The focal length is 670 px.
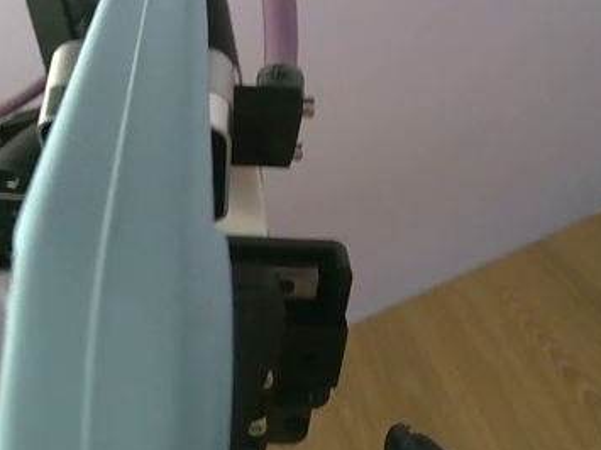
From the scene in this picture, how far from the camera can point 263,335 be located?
0.567 feet

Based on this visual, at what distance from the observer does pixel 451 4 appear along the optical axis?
72.4cm

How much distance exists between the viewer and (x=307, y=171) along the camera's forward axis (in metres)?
0.780

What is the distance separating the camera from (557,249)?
0.764m

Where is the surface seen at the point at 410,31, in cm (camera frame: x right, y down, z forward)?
(11.7, -20.8, 73.1)

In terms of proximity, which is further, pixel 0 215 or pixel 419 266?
pixel 419 266

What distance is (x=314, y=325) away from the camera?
21.3 centimetres

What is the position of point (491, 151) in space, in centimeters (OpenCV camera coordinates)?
(22.3, -8.6, 80.0)

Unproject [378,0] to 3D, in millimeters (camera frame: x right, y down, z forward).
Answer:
(81, -236, 713)

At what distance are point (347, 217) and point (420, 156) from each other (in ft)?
0.364

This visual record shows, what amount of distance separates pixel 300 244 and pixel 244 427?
0.058 meters

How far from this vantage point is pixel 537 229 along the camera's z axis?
2.783 ft

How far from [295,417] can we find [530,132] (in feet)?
2.168

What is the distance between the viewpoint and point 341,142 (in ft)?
2.531

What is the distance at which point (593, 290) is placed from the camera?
0.688 m

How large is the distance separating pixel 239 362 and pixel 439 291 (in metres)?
0.647

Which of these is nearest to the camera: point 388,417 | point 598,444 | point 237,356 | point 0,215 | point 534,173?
point 237,356

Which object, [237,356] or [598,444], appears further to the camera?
[598,444]

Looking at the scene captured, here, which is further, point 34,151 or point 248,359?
point 34,151

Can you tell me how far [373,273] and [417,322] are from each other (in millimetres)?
107

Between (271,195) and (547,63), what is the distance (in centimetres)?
34.2

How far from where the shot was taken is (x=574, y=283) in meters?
0.709

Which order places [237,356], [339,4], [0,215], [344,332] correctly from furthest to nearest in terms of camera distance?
1. [339,4]
2. [0,215]
3. [344,332]
4. [237,356]
